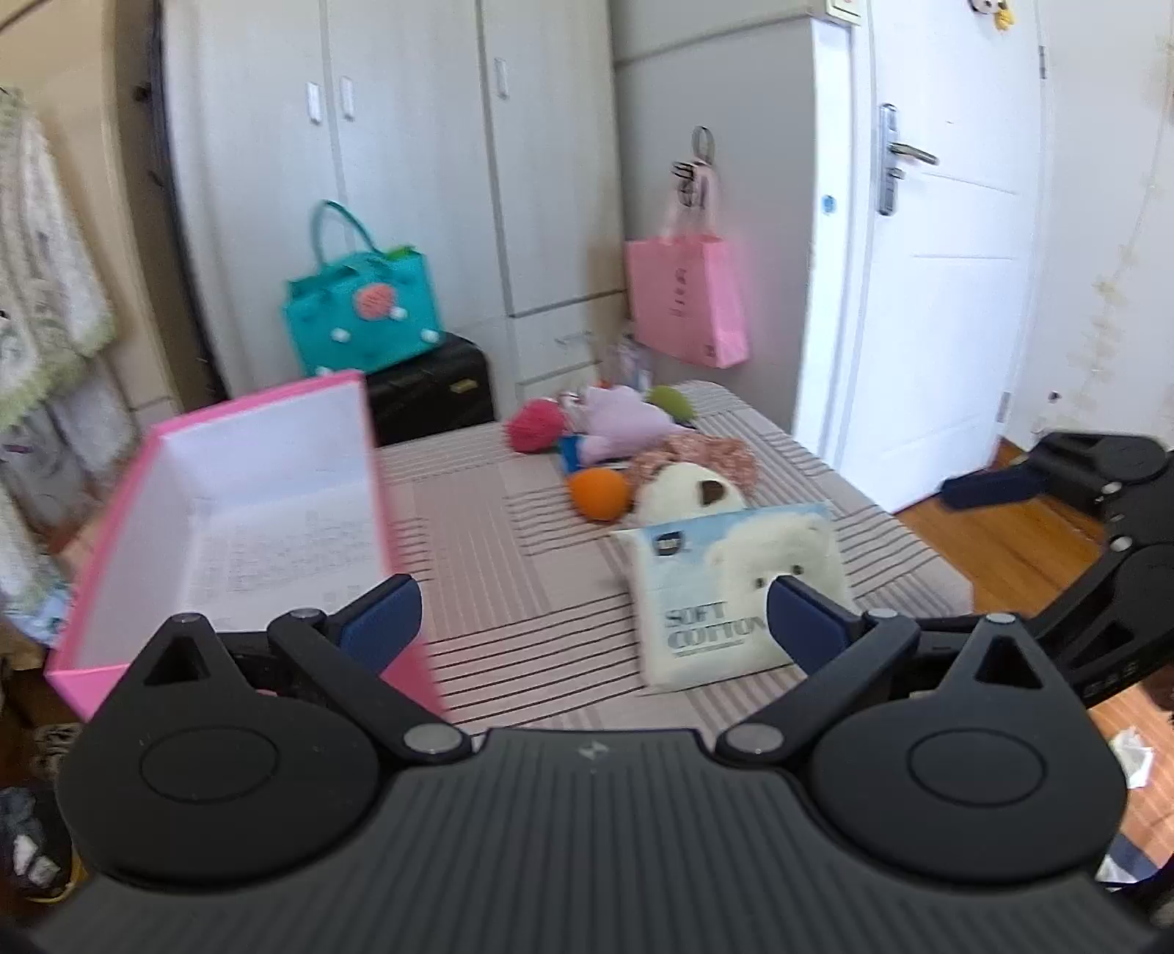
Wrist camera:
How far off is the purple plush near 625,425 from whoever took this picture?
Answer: 18.2 in
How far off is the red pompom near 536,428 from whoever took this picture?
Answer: 19.8 in
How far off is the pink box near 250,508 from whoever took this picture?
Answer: 17.1 in
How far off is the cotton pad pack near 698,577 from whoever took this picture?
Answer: 11.8 in
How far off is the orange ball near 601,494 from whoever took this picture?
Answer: 16.3 in
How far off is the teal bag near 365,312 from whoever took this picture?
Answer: 37.1 in
